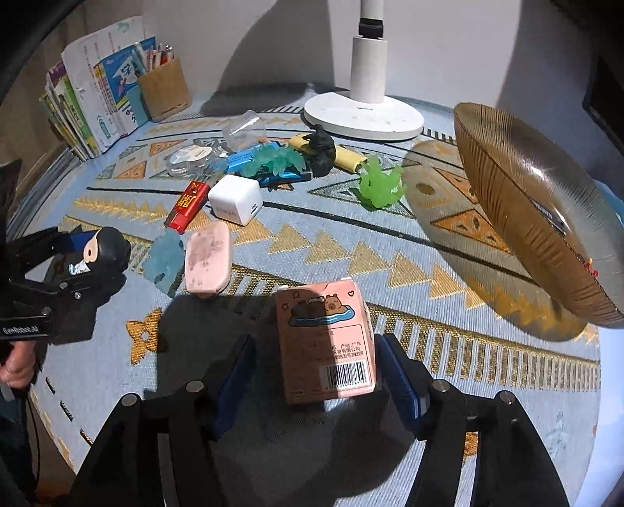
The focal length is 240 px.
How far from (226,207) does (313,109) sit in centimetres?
19.4

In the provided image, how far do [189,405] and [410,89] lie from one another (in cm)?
44.3

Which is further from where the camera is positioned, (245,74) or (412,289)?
(245,74)

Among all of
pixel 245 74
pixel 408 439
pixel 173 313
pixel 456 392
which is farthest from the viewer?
pixel 245 74

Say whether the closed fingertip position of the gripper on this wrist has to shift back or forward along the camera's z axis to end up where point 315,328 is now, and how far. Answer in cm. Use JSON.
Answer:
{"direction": "back", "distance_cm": 2.1}

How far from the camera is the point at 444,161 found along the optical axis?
0.22 meters

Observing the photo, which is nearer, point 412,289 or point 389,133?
point 412,289

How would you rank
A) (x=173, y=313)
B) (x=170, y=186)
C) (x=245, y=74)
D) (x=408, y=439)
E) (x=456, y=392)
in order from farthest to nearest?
(x=245, y=74) > (x=170, y=186) > (x=173, y=313) > (x=408, y=439) > (x=456, y=392)

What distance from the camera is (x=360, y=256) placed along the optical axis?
0.501 ft

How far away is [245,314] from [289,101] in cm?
34.5

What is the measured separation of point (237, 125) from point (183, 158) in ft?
0.22

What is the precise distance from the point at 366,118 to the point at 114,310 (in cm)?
31.2

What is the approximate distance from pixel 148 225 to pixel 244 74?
36.5 centimetres

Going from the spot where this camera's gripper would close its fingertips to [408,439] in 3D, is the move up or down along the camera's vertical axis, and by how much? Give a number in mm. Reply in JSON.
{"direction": "down", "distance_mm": 49}

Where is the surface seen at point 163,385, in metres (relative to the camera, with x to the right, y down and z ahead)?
(-0.089, 0.065, 0.110)

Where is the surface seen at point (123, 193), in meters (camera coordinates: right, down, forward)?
(-0.231, -0.098, 0.209)

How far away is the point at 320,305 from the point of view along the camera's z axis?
0.374 feet

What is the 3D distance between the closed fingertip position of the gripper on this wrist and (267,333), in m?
0.03

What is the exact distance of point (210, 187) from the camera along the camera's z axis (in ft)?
0.58

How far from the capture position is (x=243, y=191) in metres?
0.15

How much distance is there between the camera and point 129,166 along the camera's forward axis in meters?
0.24

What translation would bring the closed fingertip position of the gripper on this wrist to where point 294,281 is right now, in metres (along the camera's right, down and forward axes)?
(-0.013, -0.032, 0.015)

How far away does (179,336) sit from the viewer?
0.13m

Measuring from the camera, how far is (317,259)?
0.500 feet

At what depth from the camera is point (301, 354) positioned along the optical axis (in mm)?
104

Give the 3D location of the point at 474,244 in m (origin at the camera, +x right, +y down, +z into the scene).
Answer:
(0.125, -0.024, 0.158)

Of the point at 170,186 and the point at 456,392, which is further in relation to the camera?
the point at 170,186
